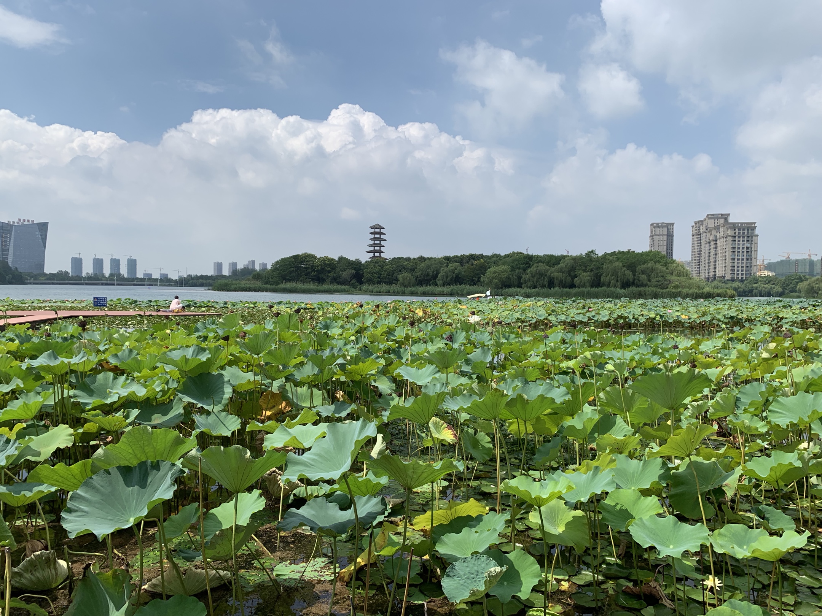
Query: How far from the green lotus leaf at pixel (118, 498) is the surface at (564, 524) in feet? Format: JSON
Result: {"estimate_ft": 5.7}
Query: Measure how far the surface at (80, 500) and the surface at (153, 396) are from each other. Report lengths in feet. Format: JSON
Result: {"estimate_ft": 1.5}
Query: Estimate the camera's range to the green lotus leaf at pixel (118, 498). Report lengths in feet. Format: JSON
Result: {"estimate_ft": 7.1}
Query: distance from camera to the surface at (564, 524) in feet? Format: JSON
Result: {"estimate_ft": 7.3}
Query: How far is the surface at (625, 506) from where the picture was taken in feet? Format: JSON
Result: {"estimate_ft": 7.3}
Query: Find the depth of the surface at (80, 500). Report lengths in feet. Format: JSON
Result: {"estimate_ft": 7.0}
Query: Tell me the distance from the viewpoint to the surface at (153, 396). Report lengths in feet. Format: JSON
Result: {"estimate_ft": 7.7}
